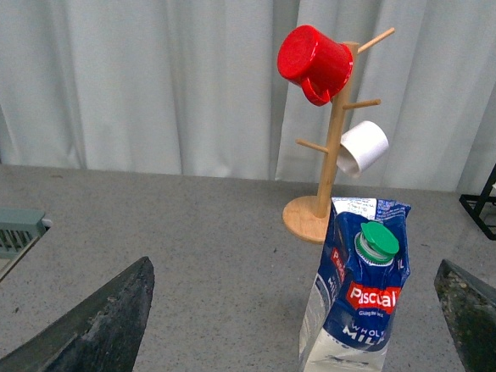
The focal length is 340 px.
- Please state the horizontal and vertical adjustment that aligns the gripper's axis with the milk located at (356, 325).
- Right 62mm, down 136mm.
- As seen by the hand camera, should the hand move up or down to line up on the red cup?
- Up.
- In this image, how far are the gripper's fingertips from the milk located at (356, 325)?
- 178mm.
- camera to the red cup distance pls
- 381mm.
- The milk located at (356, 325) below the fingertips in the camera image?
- Yes.
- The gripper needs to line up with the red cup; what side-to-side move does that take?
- Right 51mm.
